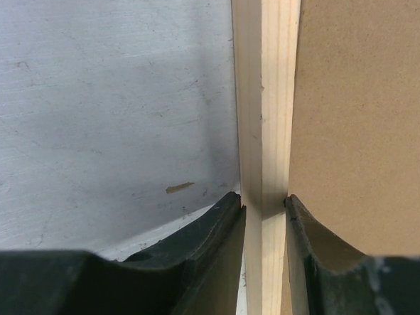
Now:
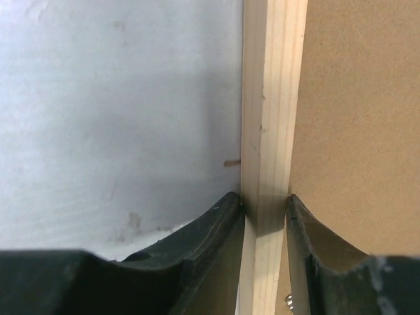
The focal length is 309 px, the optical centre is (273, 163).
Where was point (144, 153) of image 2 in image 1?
[74, 192]
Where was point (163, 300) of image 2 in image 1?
on the gripper
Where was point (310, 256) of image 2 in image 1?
on the gripper
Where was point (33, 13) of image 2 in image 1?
out of view
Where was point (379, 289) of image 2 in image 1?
on the gripper
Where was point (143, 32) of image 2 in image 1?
[54, 70]
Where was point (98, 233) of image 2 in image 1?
hidden
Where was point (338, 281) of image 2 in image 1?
on the gripper
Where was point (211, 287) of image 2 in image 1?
on the gripper
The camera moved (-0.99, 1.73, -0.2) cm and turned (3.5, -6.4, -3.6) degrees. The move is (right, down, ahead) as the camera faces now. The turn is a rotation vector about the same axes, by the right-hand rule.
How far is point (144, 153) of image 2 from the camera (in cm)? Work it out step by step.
Same point in image 1: (74, 192)
Lens distortion: small
With the camera's turn undone = (74, 192) rotated by (-3.5, 6.4, 3.6) degrees = (117, 198)
Parallax in y = 198 - 153 = 45 px
Pixels from centre = 198 - 163 = 35 px
Depth = (focal length * move down - pixels from centre * move ahead) / parallax = (309 * 1.73 - 35 * (-0.2)) / 45 = (534.57 - (-7)) / 45 = 541.57 / 45 = 12.0 cm
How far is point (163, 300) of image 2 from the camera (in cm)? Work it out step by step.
Same point in image 1: it moves with the camera, so can't triangulate
Estimated depth ≈ 5.1 cm
